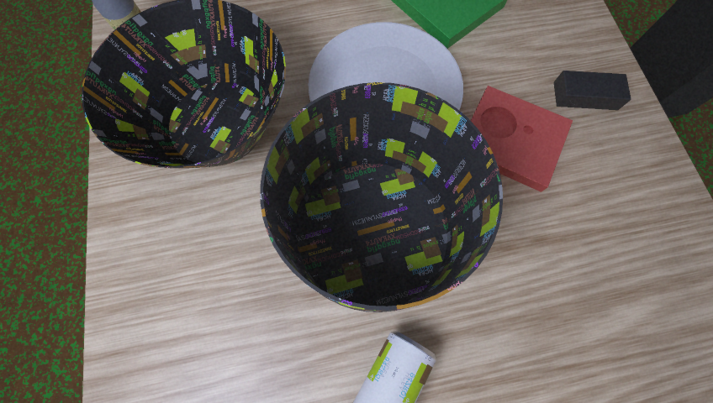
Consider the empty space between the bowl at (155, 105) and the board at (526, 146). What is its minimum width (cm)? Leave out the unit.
22
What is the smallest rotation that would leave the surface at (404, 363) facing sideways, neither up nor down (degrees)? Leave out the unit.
83
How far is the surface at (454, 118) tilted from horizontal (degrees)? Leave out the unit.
90
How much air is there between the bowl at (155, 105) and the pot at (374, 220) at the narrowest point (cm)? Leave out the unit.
5
